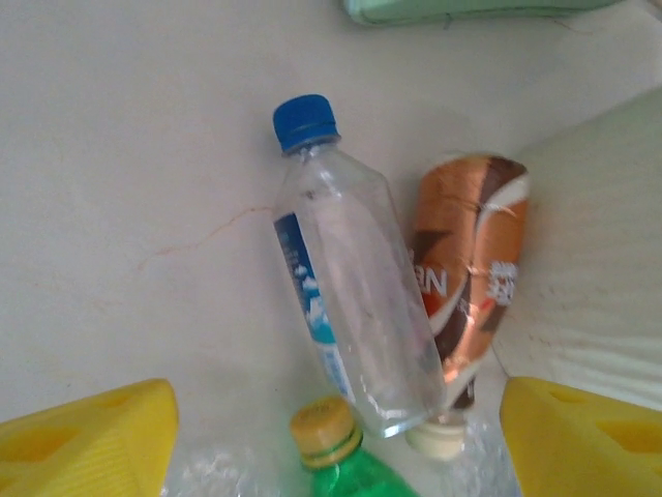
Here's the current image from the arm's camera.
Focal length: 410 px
**Suppose the frame were flipped horizontally; would the green bottle at pixel (336, 456) then be rightward of the orange-and-brown-labelled bottle at pixel (471, 260)?**
Yes.

**If you cut the photo vertically between the green bottle at pixel (336, 456) and the orange-and-brown-labelled bottle at pixel (471, 260), would the orange-and-brown-labelled bottle at pixel (471, 260) be on the right-hand piece?**
Yes.

